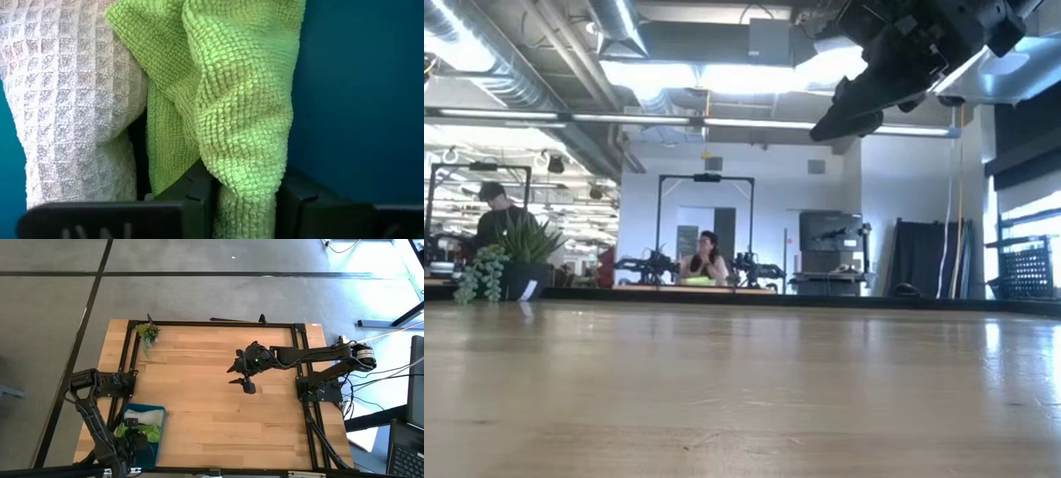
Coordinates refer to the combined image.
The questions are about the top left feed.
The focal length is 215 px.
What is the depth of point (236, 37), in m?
0.076
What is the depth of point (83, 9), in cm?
9.8
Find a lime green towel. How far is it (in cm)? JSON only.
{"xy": [245, 100], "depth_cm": 7.2}
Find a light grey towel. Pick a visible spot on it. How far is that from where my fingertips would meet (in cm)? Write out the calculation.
Where the fingertips would meet: at (233, 159), depth: about 11.0 cm
Light grey towel: at (66, 100), depth: about 9.4 cm
Forward = object depth - fingertip depth = 9.4 - 11.0 = -1.6 cm
Right of the fingertips: about -7.5 cm
Down from the fingertips: about -2.9 cm
Distance = sqrt(forward^2 + right^2 + down^2) = sqrt((-1.6)^2 + (-7.5)^2 + (-2.9)^2) = 8.2 cm
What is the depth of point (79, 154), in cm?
9.5
